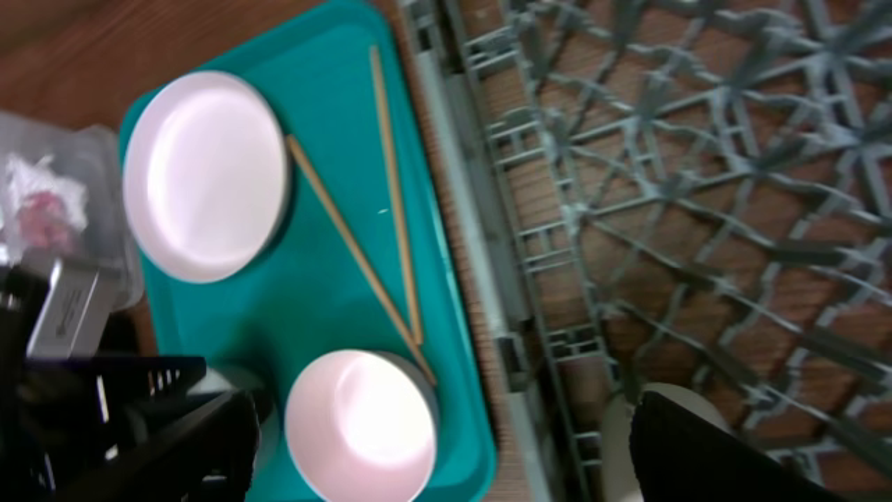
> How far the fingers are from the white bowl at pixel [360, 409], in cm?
approximately 29.9 cm
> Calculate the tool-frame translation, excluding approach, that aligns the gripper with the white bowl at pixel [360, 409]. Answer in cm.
6.8 cm left; 20.2 cm down
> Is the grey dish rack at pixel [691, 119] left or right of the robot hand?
right
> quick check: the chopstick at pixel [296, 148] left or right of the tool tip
left
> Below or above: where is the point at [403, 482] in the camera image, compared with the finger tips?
below
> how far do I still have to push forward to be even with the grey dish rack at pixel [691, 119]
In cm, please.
approximately 21.7 cm
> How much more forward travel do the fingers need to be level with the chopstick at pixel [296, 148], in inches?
approximately 12.2 in
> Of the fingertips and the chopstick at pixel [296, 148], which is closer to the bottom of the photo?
the fingertips
